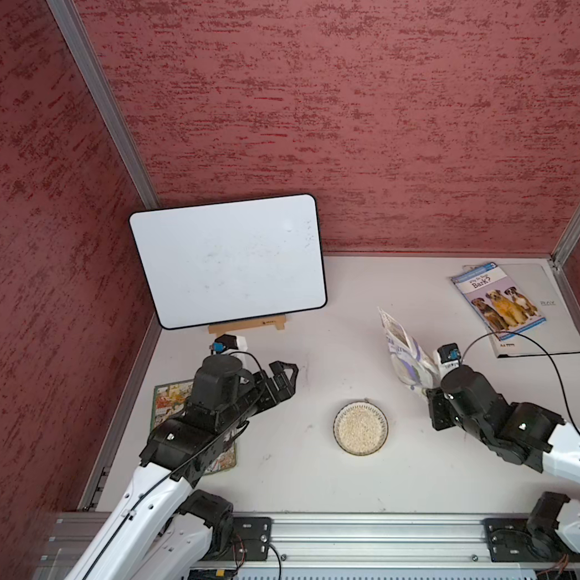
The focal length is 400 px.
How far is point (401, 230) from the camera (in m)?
1.201
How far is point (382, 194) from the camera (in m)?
1.102
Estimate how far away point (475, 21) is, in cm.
78.1
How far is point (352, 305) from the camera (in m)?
1.100
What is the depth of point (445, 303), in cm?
111.3
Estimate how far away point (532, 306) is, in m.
1.081
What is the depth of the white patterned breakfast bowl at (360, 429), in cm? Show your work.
Edges: (337, 443), (384, 415)
True size ≈ 11.7 cm
Apparent size = sqrt((384 - 337)^2 + (443 - 415)^2) = 55 px
Depth = focal length * true size / apparent size = 400 * 11.7 / 55 = 85.1 cm
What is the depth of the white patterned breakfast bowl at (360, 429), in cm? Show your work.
Edges: (346, 405), (375, 453)
True size ≈ 11.4 cm
Apparent size = sqrt((375 - 346)^2 + (453 - 405)^2) = 56 px
Depth = focal length * true size / apparent size = 400 * 11.4 / 56 = 81.4 cm
